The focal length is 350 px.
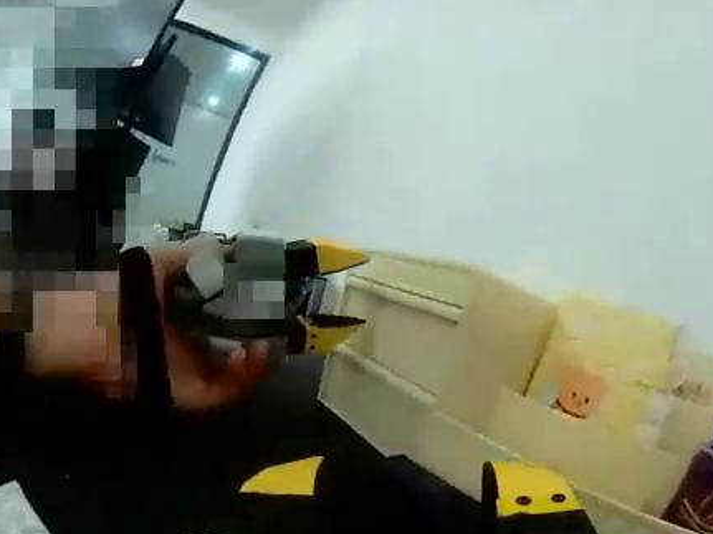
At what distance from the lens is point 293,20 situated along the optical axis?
6.356ft

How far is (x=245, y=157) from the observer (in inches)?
67.44

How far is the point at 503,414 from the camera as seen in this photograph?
0.740 ft

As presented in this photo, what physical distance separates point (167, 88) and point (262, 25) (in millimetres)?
1451

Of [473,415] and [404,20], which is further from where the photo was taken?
[404,20]

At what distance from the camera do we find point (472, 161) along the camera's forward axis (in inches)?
19.91

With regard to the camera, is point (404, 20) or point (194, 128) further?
point (194, 128)

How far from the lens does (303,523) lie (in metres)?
0.07

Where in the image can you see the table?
(101, 468)

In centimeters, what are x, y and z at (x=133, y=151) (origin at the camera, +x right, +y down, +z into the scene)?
(-78.0, -41.0, 98.2)

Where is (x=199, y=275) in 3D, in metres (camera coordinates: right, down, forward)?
(-0.093, 0.003, 0.192)

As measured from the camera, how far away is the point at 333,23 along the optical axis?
1.33m

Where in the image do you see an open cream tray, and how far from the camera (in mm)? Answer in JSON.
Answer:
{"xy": [581, 443], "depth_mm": 171}

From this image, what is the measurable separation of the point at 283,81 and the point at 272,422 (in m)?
1.78

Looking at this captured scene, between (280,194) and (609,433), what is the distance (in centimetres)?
110.4

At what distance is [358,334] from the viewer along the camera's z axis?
282 mm

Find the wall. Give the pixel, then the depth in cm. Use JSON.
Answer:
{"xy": [631, 121], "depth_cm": 30.5}

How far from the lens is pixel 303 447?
21.5 cm

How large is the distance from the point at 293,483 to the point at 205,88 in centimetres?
271.4

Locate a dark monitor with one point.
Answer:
(176, 5)

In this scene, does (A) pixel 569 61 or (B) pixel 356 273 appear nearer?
(B) pixel 356 273
